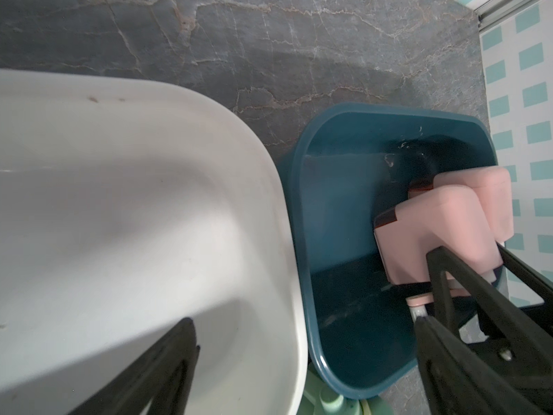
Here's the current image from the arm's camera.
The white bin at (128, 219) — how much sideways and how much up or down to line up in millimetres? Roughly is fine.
Adjust 99 mm to the left and 20 mm up.

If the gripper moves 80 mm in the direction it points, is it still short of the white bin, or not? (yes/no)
No

